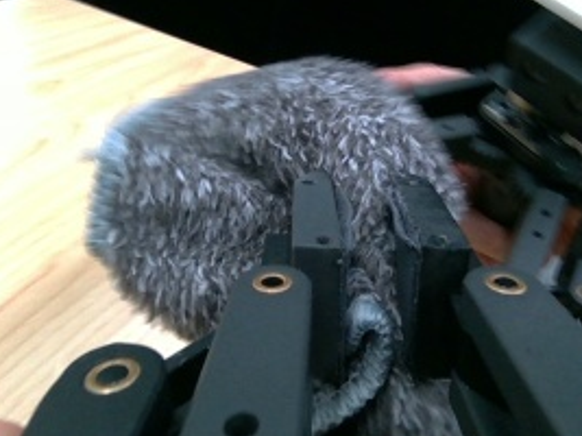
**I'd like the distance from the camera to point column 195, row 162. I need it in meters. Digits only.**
0.129

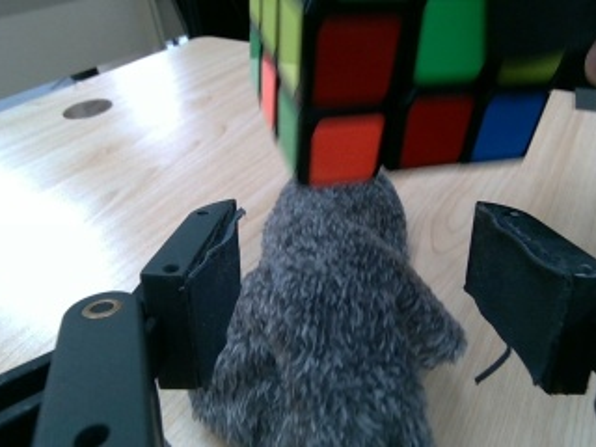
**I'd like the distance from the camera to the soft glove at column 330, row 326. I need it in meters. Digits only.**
0.146

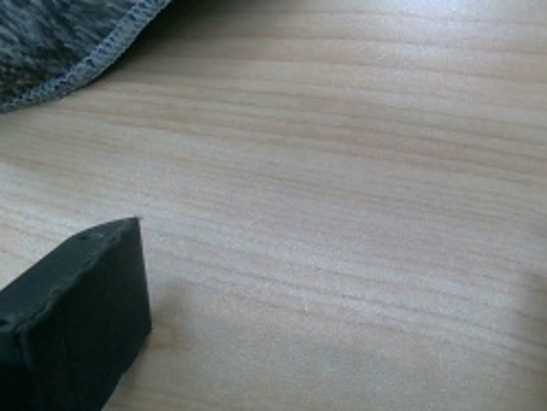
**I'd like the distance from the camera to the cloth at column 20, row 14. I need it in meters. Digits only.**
0.123

